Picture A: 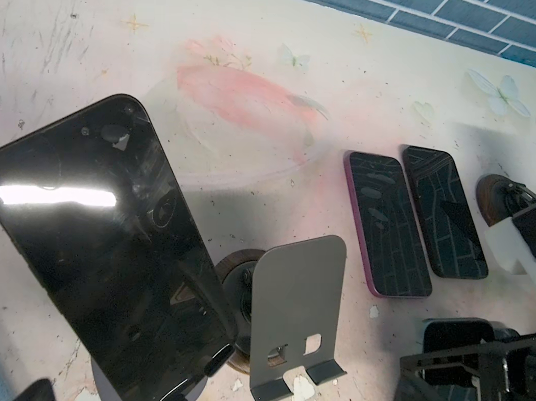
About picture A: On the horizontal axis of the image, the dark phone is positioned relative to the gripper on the left.
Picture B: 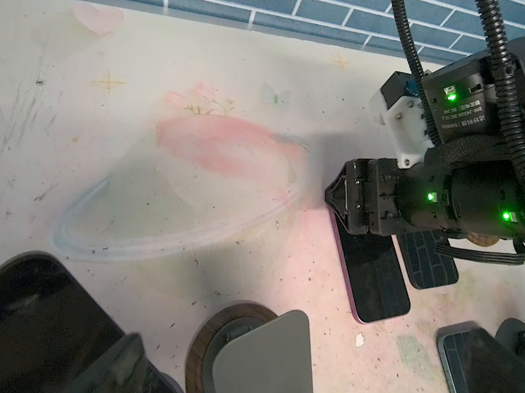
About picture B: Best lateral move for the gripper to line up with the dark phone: right.
